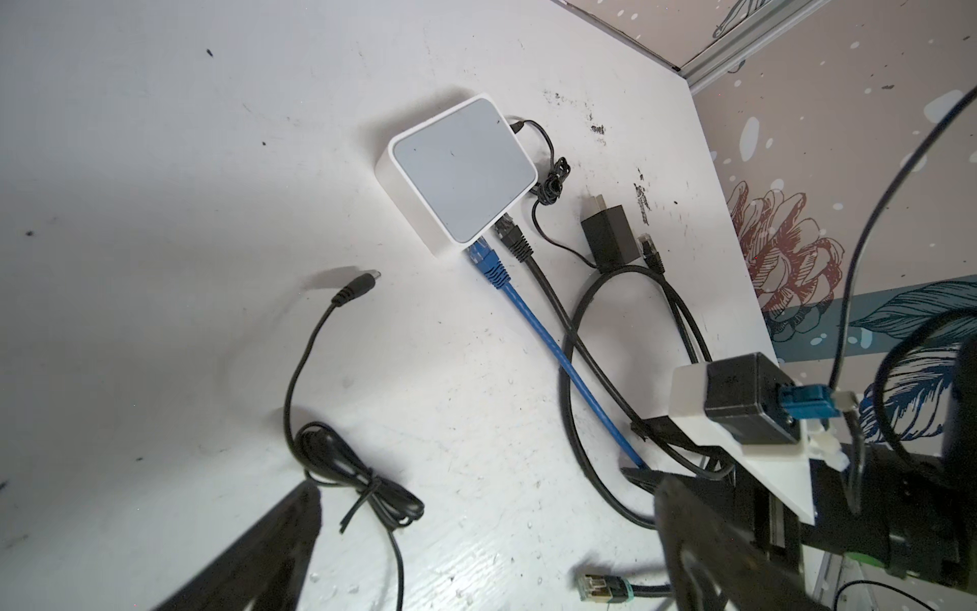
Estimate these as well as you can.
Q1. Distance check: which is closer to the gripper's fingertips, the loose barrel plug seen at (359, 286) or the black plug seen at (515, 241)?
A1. The loose barrel plug

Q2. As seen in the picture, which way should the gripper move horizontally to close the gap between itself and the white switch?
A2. Left

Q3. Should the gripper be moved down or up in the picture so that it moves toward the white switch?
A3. Up

